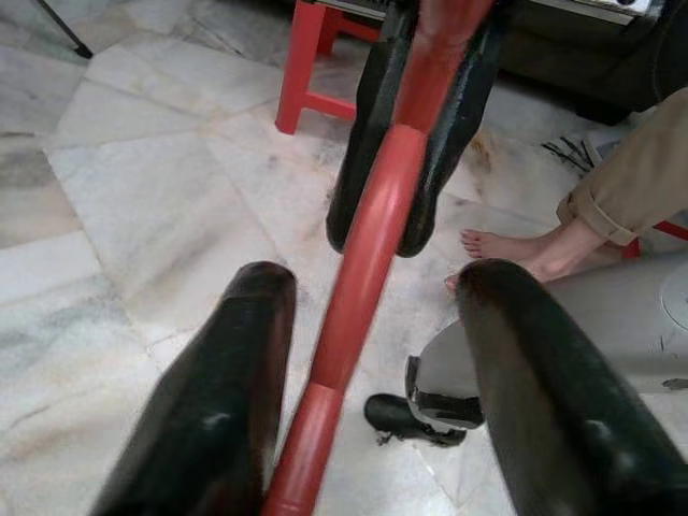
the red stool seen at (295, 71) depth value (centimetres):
96.4
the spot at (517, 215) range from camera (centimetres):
106.4
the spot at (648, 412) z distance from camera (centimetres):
6.4
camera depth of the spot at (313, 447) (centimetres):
7.8
